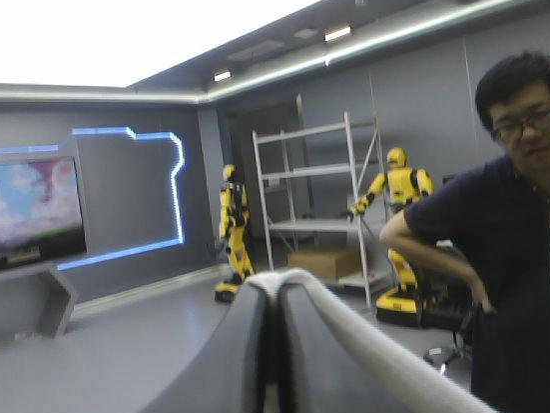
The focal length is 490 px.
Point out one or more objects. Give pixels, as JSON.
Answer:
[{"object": "T-shirt", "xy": [385, 357]}]

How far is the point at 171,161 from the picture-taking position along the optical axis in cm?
430.9

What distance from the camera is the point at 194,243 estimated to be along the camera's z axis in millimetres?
4444

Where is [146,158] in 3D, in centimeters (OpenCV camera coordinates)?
(-108.7, -40.6, 414.8)

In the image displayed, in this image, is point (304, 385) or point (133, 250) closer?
point (304, 385)

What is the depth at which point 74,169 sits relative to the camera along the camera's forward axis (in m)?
3.589

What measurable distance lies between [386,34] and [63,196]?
8.171 feet

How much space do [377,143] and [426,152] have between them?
37.9 cm

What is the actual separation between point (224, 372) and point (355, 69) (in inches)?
152.84

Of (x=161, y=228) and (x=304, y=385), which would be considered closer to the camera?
(x=304, y=385)

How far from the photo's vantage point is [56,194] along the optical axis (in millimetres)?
3492

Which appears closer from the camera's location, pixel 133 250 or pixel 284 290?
pixel 284 290

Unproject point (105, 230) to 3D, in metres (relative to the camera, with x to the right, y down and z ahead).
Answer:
(-1.336, 0.188, 3.899)

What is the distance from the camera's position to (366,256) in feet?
12.150

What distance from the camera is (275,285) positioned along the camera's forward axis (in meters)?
0.113

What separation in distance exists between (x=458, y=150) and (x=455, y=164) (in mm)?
95

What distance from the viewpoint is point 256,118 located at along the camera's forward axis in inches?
175.86

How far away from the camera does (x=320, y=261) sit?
385.7cm
